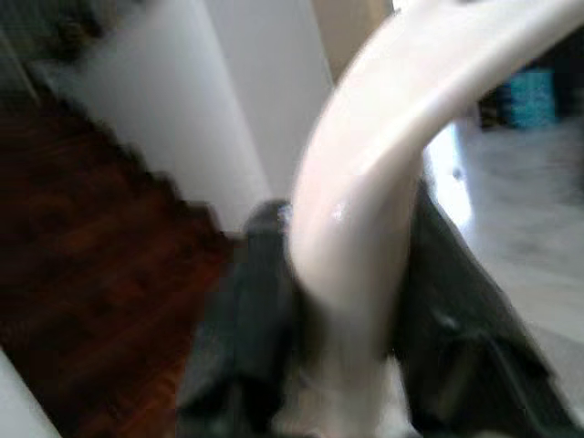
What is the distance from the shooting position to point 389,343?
70 mm

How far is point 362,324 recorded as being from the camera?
65 millimetres

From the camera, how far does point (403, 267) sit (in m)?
0.061

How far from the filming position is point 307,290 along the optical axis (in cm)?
6.3

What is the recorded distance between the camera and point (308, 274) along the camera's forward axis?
61 millimetres

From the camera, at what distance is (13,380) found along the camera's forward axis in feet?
2.909

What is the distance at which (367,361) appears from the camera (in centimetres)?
7.2

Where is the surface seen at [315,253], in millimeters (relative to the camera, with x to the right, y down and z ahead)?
(4, 7, 59)

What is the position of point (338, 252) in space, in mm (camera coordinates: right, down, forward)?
(7, 6, 58)

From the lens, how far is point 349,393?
3.01 inches

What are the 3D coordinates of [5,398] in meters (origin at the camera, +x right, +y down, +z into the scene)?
(-0.680, 0.443, 0.871)

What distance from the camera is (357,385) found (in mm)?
75
